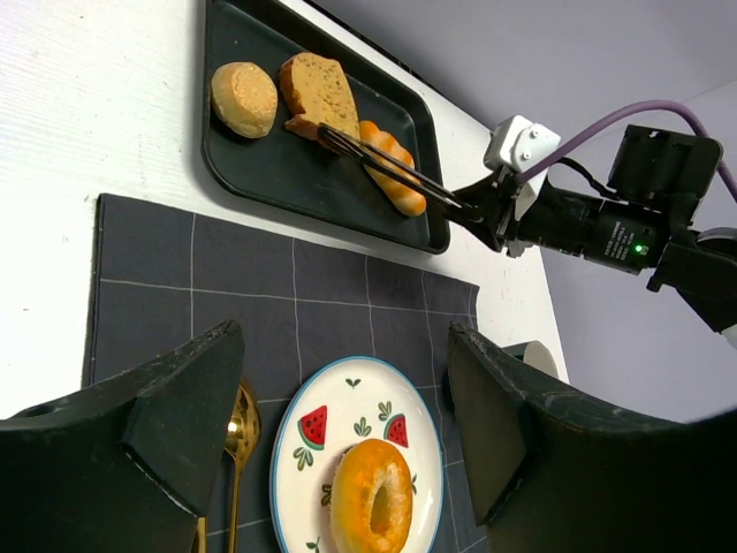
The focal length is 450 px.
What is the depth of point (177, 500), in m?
0.096
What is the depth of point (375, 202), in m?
0.538
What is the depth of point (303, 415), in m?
0.378
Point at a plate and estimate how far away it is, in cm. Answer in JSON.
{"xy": [288, 438], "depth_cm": 35.8}
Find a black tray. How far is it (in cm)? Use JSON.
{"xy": [266, 184], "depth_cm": 42.5}
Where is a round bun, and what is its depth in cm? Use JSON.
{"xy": [245, 97], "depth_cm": 38.7}
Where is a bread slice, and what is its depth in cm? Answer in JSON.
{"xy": [319, 90], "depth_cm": 48.3}
